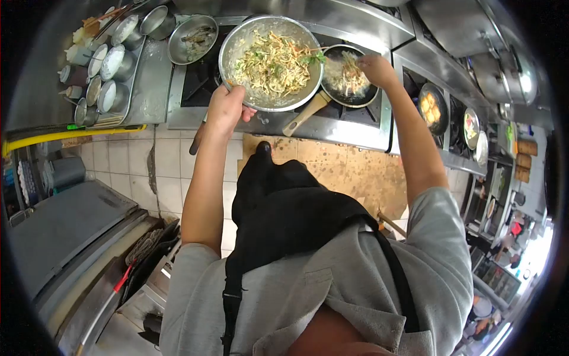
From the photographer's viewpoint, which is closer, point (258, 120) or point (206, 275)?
point (206, 275)

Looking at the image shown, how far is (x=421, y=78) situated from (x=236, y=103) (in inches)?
30.18

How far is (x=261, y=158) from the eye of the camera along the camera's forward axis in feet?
2.487

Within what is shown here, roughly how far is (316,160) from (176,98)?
1033 mm

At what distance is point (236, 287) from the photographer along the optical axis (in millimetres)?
183

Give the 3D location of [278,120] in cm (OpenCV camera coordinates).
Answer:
(-0.7, -16.8, 52.8)

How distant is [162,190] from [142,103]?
3.335 ft

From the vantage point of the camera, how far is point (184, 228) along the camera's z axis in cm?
29.7

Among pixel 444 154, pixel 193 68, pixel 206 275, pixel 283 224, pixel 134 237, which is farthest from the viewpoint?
pixel 134 237

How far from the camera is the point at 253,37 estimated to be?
1.008 ft

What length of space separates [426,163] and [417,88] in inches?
19.86

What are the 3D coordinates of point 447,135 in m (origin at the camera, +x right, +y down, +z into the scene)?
(0.796, -0.198, 0.575)

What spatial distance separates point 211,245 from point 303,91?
372 millimetres

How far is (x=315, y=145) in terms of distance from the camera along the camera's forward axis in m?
1.292

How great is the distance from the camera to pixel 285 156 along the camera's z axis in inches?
50.21

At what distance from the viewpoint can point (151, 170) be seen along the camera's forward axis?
1.200 metres

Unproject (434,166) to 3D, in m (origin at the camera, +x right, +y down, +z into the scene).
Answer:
(0.275, -0.019, 0.239)

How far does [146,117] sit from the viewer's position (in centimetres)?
46.6

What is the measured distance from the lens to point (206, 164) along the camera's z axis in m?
0.292

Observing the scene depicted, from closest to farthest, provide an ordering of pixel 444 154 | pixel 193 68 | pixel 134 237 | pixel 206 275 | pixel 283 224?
pixel 206 275, pixel 283 224, pixel 193 68, pixel 444 154, pixel 134 237

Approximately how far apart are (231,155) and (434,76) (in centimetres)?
135.2

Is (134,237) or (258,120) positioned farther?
(134,237)

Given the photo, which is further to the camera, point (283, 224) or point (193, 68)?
point (193, 68)
